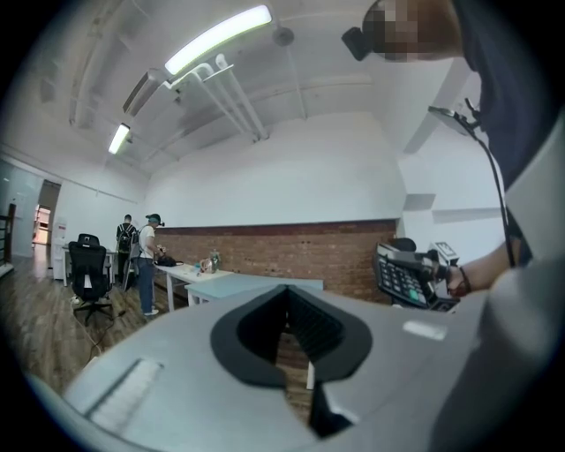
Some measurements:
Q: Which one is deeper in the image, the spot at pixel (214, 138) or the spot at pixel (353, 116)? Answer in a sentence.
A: Measured from the camera, the farther of the spot at pixel (353, 116) and the spot at pixel (214, 138) is the spot at pixel (214, 138).
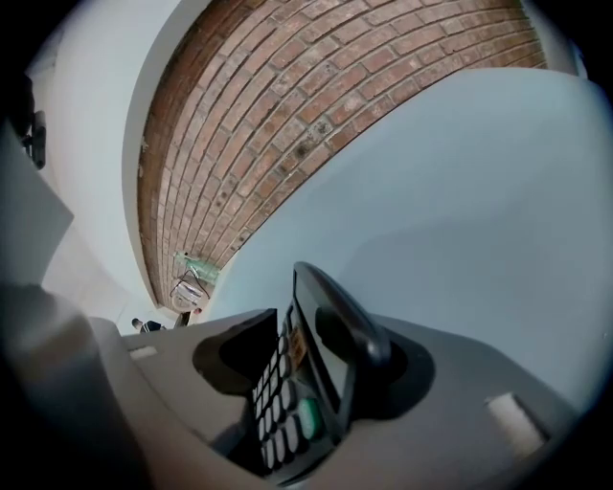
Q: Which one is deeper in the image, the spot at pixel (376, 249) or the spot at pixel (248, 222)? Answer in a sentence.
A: Measured from the camera, the farther of the spot at pixel (248, 222) and the spot at pixel (376, 249) is the spot at pixel (248, 222).
